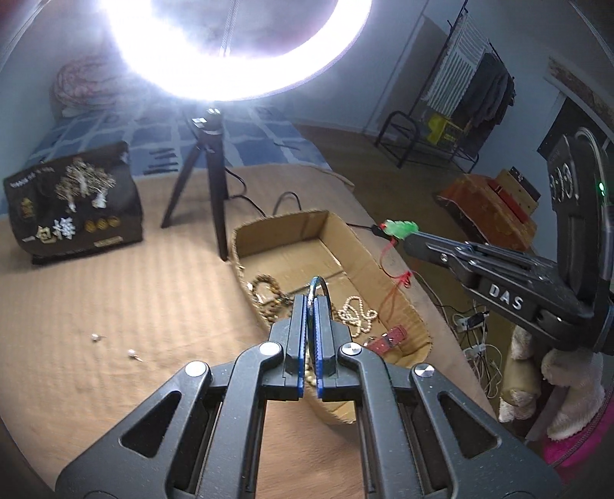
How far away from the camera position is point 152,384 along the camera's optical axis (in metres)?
0.182

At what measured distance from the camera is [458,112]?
1.639 metres

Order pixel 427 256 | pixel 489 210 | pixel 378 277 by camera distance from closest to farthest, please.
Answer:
pixel 427 256
pixel 378 277
pixel 489 210

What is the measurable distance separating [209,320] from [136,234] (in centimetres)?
16.7

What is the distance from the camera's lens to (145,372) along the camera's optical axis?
18.7cm

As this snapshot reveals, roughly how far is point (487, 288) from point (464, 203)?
1.575m

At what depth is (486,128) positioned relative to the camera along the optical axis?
1.586 metres

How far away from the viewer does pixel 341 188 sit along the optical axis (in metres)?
0.548

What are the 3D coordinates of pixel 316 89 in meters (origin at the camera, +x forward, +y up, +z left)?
(1.470, 1.118, -0.063)

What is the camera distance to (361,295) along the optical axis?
348 millimetres

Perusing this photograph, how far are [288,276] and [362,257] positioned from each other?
0.110m

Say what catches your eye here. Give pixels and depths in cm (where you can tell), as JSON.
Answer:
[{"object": "pearl bracelet", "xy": [357, 313]}, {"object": "black printed bag", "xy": [77, 204]}, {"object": "black tripod", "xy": [213, 173], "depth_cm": 26.7}, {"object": "tan bed cover", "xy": [134, 288], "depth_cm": 24.5}, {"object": "pendant", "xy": [401, 228], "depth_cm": 17.6}, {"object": "open cardboard box", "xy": [350, 251], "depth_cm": 35.3}]

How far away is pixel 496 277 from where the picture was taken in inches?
3.23

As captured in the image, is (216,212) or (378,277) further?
(378,277)

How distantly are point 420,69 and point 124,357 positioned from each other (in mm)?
2478

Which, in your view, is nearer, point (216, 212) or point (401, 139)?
point (216, 212)

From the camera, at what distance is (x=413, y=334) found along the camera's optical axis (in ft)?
0.927

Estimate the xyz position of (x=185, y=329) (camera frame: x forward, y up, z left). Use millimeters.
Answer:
(240, -103, 146)
